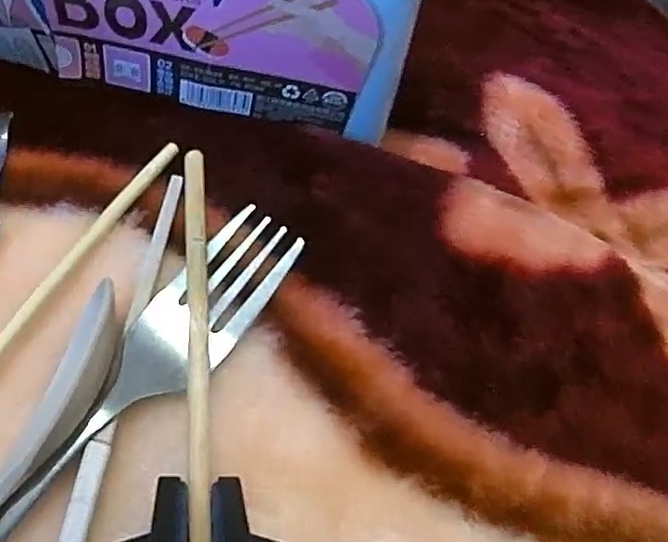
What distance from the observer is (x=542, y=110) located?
0.241 meters

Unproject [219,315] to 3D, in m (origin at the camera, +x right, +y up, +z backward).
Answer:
(-0.030, -0.012, -0.146)

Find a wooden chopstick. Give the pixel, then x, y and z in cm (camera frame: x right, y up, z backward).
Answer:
(196, 310), at (-3.3, -1.0, -13.4)

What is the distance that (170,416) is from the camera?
13.2 centimetres

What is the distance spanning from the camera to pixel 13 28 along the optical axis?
0.183 metres

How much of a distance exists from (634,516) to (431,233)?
108 millimetres

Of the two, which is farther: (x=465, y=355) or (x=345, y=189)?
(x=345, y=189)

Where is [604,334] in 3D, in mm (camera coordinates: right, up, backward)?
(91, -18, -174)

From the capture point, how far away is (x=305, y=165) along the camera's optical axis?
18.8 cm

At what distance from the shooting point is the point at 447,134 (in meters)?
0.239

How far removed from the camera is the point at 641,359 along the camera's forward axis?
6.79 inches

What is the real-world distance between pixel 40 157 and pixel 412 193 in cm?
12.5

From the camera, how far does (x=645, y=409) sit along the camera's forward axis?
6.38 inches

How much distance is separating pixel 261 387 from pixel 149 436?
0.101ft

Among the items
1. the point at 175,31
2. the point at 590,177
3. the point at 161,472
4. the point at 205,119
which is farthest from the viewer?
the point at 590,177

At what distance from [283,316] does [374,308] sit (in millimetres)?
27

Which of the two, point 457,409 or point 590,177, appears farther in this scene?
point 590,177

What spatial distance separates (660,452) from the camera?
15.5 cm

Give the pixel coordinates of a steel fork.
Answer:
(164, 346)

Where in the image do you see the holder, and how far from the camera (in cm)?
[339,14], 16.2 cm
